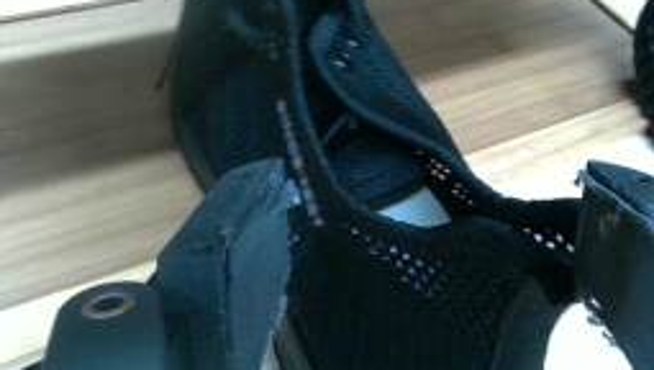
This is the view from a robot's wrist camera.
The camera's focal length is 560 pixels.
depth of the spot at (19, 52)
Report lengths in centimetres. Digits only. 31.5
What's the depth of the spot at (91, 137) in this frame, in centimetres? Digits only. 28.1
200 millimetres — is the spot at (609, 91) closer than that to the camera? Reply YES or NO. NO
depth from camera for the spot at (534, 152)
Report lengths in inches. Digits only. 11.2
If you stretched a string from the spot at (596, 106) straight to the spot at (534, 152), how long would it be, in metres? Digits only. 0.066
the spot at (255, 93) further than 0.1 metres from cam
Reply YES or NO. YES
